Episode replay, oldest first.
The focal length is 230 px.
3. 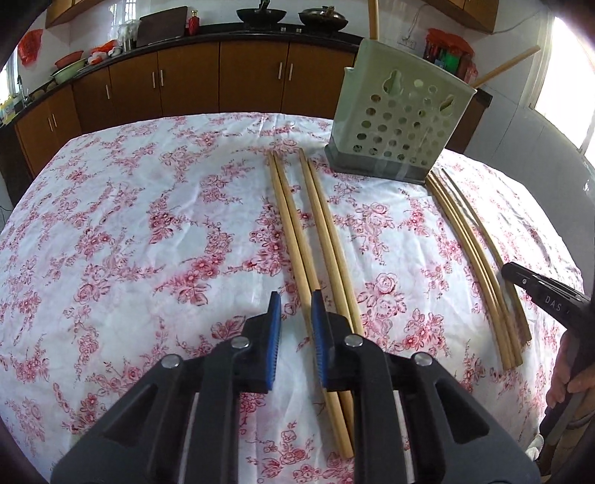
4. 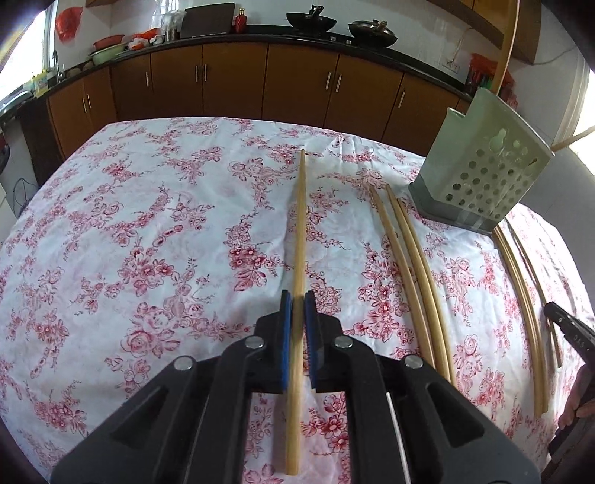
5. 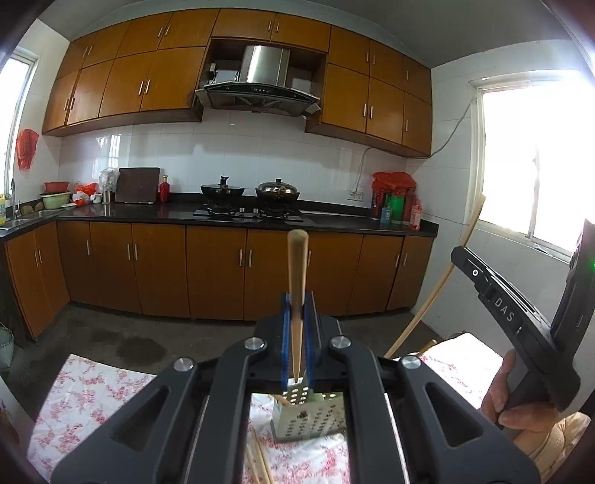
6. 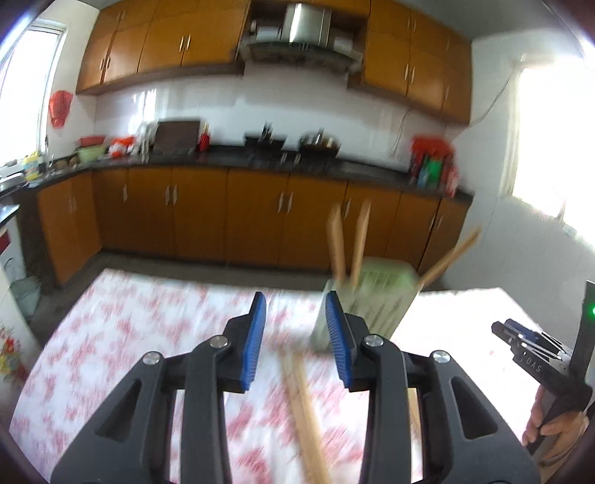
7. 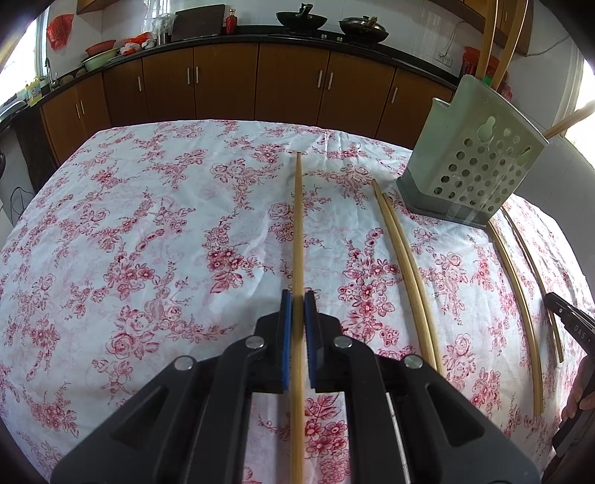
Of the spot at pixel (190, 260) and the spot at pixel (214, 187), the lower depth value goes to the spot at pixel (190, 260).
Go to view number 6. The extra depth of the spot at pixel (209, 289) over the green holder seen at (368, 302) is sixteen centimetres.
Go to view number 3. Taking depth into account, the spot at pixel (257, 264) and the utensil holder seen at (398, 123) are eighteen centimetres apart.
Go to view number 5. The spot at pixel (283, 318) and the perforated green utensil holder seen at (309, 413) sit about twenty-five centimetres from each other.
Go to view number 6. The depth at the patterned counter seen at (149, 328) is thirty centimetres.
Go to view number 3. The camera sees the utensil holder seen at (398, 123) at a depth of eighteen centimetres.
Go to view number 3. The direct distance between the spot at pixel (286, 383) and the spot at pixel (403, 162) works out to twenty-three centimetres.
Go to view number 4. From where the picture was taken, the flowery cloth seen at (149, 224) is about fourteen centimetres away.
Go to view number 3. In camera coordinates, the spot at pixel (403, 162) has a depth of twenty-two centimetres.
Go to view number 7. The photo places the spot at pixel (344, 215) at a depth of eighteen centimetres.
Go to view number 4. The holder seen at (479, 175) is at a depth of fifteen centimetres.
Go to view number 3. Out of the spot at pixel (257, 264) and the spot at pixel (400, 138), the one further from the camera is the spot at pixel (400, 138).
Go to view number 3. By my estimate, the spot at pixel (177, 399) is five centimetres from the camera.
